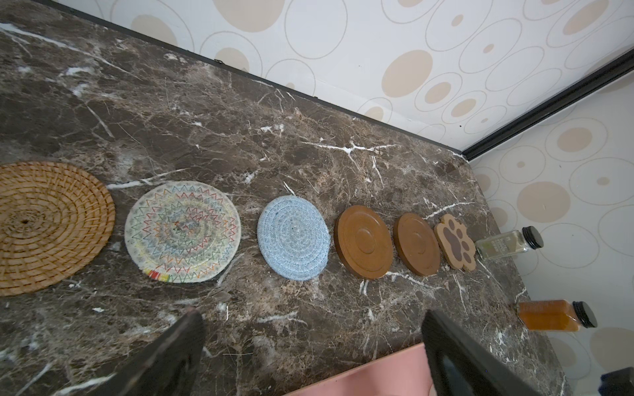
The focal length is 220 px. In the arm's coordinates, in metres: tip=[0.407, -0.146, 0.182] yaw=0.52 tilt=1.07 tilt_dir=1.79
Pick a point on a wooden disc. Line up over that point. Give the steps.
Wooden disc: at (362, 233)
Going straight down, the gripper lands at: (229, 333)
Gap right in the picture ~ 0.176 m
Gap up in the picture ~ 0.128 m
Picture right, in the arm's axes = (cos(yaw), sin(yaw)) = (cos(0.52), sin(0.52)) = (0.868, 0.497)
Picture up, in the arm's axes = (-sin(yaw), cos(yaw)) = (-0.497, 0.868)
Move = gap right * picture right + gap up * picture up = 0.176 * (0.868, 0.497) + 0.128 * (-0.497, 0.868) = (0.089, 0.199) m
Target = tip + move = (0.407, -0.146) + (0.089, 0.199) = (0.496, 0.053) m
Distance to move = sqrt(0.089**2 + 0.199**2) = 0.218 m
Lined up before the move (within 0.02 m)? 0.218 >= 0.02, so no
